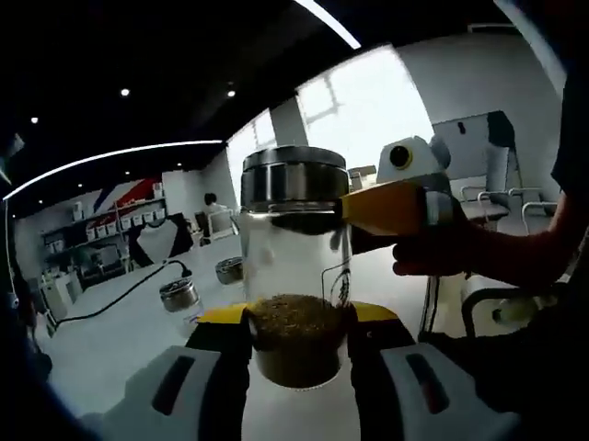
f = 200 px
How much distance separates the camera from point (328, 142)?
about 2.55 meters
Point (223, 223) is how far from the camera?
about 2.59 meters
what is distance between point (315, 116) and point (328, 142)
about 0.48 meters
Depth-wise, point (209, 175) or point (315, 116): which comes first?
point (315, 116)
